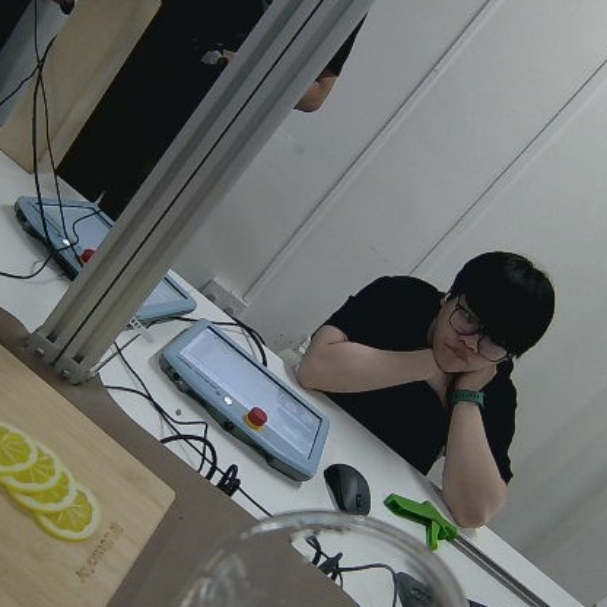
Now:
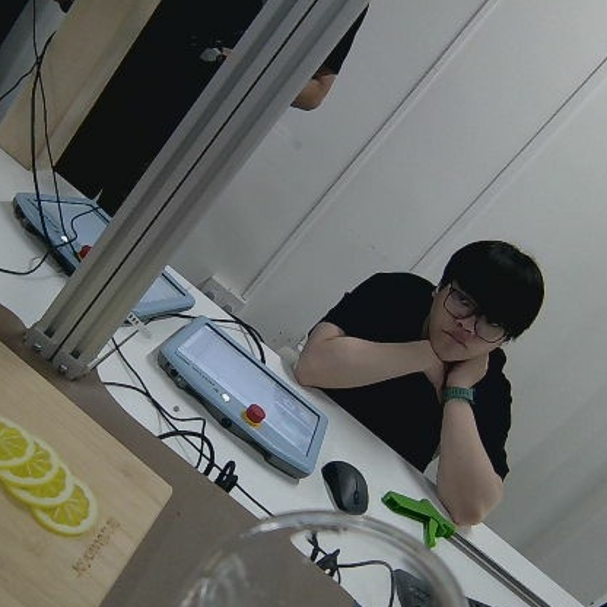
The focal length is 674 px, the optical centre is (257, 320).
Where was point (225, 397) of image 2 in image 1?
[227, 400]
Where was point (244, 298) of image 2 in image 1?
[245, 300]
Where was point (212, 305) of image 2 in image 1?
[213, 308]
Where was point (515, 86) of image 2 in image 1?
[516, 88]
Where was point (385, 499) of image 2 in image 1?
[388, 502]
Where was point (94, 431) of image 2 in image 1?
[96, 435]
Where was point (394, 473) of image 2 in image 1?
[397, 476]
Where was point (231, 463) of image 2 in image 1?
[233, 466]
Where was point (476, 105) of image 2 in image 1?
[477, 107]
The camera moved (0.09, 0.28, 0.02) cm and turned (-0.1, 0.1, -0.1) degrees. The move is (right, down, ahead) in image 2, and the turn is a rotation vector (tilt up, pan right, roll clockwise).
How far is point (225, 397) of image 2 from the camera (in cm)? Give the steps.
In image 1: (227, 400)
Lens distortion: small
Corrected for the turn = (227, 400) rotated by (0.1, -0.1, 0.1) degrees = (226, 399)
Parallax in y = 399 - 397 = 2 px, too small to triangulate
Depth by eye: about 101.8 cm
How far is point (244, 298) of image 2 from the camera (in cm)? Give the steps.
In image 1: (245, 300)
Lens distortion: small
Corrected for the turn = (245, 300) rotated by (0.1, -0.1, 0.1) degrees = (244, 299)
Parallax in y = 299 - 298 = 1 px, too small to triangulate
Depth by eye: about 264.0 cm
